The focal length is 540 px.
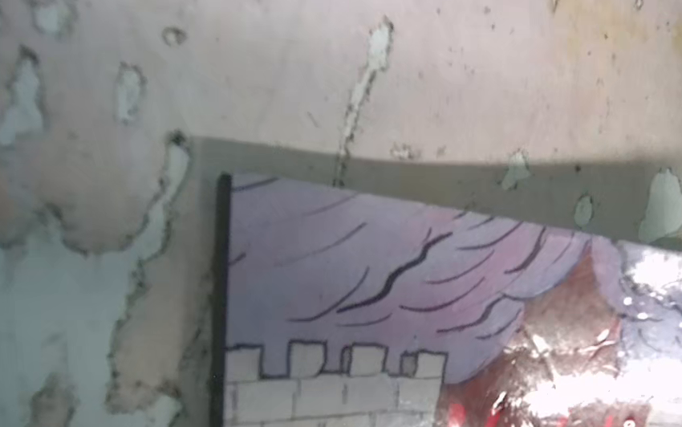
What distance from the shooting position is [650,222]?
0.448ft

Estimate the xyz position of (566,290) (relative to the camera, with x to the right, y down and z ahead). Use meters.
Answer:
(0.042, 0.013, 0.095)

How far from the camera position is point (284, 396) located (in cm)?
8.6

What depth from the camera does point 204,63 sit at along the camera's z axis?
95mm

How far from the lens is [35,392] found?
0.274 feet

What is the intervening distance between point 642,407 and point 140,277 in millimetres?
95

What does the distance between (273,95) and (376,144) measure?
0.019 m

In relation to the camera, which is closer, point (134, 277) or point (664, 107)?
point (134, 277)

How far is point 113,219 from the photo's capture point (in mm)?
88

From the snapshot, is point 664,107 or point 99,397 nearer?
point 99,397

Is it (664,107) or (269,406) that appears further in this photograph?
(664,107)

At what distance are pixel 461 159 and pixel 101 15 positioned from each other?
0.201ft

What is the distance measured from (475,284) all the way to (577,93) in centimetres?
5.8

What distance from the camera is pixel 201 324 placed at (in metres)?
0.092

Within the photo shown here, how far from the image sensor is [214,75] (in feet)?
0.312

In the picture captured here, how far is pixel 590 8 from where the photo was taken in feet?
0.414

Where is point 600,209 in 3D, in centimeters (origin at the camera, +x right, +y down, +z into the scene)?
(6.4, -0.2, 12.9)

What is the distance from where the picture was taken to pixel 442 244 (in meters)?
0.092

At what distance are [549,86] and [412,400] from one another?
2.85 inches

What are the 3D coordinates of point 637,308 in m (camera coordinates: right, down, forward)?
(0.058, 0.017, 0.097)

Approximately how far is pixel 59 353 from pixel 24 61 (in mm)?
36
